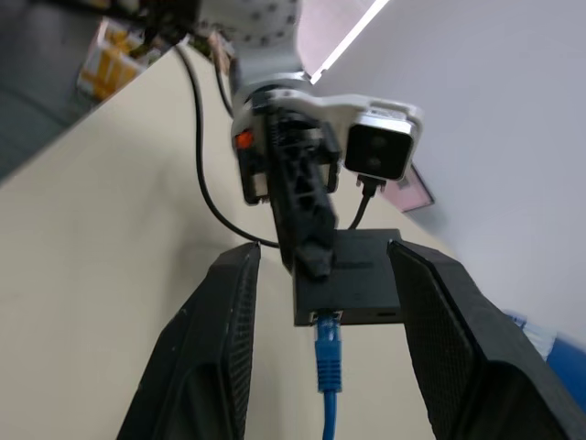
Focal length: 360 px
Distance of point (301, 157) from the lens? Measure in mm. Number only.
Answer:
185
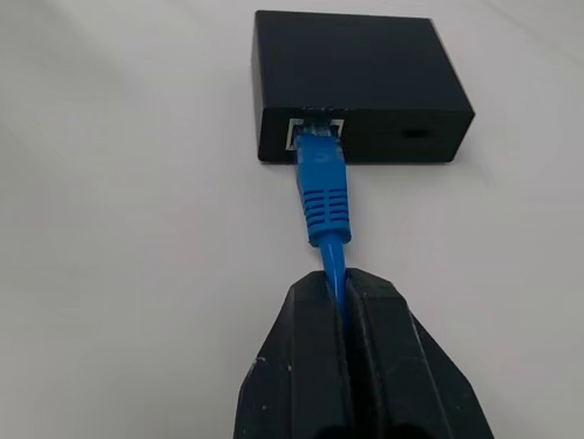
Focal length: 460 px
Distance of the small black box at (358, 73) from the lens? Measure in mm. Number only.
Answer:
134
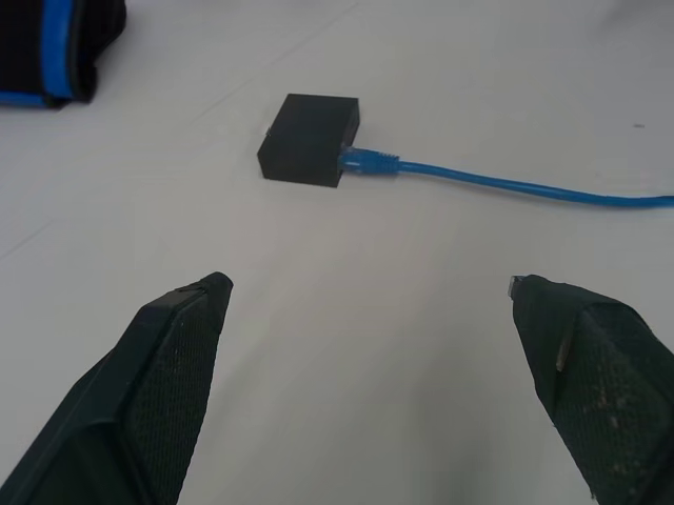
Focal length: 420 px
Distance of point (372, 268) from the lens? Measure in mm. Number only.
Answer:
179
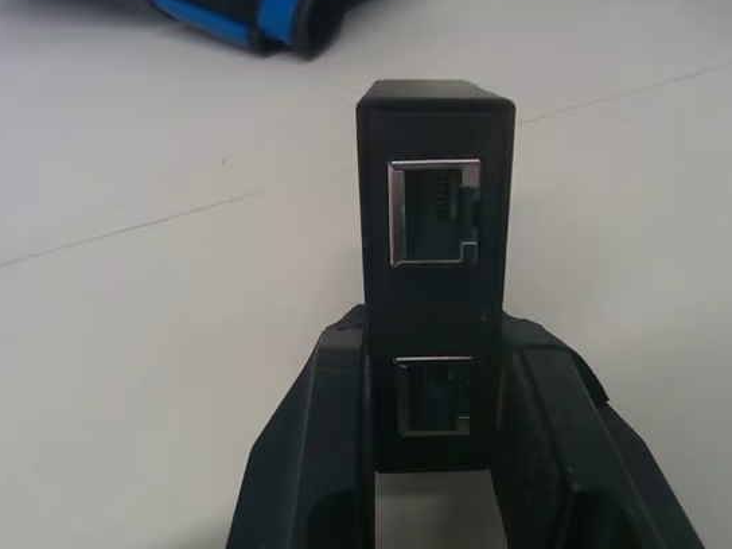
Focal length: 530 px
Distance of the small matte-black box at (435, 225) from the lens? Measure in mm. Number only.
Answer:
73
